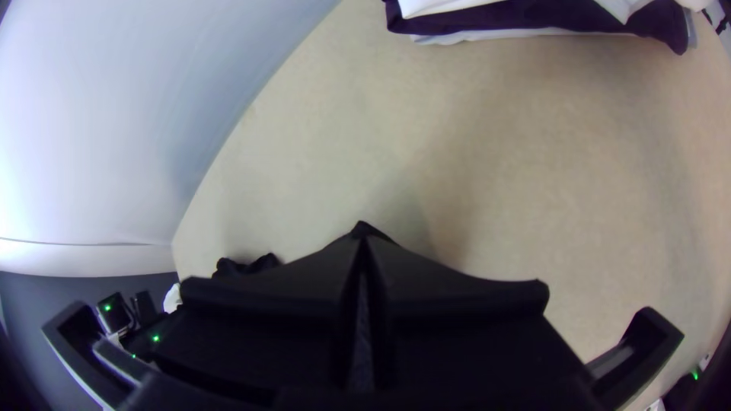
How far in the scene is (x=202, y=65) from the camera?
0.394 m

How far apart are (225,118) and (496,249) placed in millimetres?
588

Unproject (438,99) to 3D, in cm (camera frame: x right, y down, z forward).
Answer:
(6.6, -6.8, 22.4)

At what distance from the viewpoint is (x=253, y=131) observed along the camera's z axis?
0.380m

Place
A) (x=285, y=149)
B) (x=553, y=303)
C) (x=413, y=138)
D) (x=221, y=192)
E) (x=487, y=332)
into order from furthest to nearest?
(x=221, y=192) → (x=285, y=149) → (x=413, y=138) → (x=553, y=303) → (x=487, y=332)

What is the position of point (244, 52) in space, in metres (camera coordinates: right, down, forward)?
(-0.232, -0.233, 0.420)

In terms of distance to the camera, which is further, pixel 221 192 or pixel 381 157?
pixel 221 192

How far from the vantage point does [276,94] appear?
356 mm

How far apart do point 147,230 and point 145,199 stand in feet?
0.853

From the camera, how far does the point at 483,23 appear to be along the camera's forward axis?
0.548 ft

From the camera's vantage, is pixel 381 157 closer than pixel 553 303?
No

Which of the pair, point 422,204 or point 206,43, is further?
point 206,43

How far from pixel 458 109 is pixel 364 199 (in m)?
0.125

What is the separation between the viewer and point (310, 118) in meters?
0.311

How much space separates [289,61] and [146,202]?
694 millimetres

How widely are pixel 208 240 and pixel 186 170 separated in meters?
0.271

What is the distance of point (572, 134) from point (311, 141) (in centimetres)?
27.2

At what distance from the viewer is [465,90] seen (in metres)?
0.211

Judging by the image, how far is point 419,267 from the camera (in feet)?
0.199

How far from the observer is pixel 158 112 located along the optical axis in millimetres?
410

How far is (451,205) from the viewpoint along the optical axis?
0.212 m

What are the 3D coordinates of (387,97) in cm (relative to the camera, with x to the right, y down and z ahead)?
(2.1, -7.7, 25.4)

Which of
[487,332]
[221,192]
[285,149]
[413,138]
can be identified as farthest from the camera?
[221,192]
